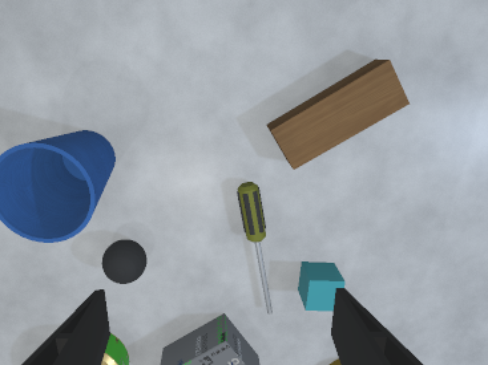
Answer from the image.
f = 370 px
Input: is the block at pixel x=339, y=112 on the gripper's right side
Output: yes
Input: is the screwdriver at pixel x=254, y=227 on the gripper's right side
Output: yes
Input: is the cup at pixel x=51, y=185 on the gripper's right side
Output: no
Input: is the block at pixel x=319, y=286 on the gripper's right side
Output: yes
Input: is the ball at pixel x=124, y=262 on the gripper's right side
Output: no
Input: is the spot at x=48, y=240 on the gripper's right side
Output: no
